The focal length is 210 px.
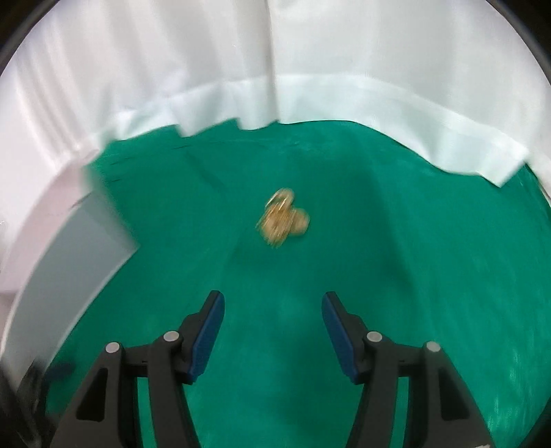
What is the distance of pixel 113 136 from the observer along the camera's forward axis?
0.48 meters

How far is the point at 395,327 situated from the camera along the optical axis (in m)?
0.14

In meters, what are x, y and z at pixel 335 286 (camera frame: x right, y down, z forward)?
(0.052, 0.040, 0.167)

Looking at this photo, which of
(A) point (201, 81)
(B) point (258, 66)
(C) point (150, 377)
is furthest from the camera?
(A) point (201, 81)

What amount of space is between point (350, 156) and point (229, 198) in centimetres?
16.4

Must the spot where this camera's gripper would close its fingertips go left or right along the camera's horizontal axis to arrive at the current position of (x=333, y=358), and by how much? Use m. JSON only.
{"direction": "right", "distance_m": 0.045}

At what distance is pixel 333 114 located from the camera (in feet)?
0.99

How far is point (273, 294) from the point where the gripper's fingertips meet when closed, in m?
0.05

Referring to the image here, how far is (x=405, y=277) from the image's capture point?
15.5cm

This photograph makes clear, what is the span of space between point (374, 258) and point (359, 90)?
0.26m

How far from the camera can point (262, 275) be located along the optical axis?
0.18 meters

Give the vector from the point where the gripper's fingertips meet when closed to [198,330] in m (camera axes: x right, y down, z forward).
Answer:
(-0.032, 0.002, -0.050)

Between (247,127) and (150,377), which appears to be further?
(247,127)

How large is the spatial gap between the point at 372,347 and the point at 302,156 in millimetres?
248

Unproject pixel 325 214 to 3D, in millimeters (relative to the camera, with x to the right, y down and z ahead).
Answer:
(53, -23, 208)

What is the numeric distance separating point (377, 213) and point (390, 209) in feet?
0.05

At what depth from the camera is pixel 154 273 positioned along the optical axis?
0.21 m

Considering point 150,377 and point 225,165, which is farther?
point 225,165

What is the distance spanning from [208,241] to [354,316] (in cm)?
17.0

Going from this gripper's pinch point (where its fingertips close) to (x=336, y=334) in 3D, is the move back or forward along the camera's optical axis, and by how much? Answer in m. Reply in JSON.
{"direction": "back", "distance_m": 0.043}

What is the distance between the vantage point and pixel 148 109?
39.2cm

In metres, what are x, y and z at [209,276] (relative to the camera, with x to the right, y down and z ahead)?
(-0.061, 0.037, 0.194)

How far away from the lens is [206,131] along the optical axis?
0.37 metres

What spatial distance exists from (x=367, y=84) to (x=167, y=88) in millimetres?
362

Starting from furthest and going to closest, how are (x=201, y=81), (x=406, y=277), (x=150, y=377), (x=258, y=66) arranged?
(x=201, y=81) → (x=258, y=66) → (x=406, y=277) → (x=150, y=377)

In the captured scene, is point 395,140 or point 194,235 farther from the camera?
point 395,140

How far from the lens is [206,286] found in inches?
7.42
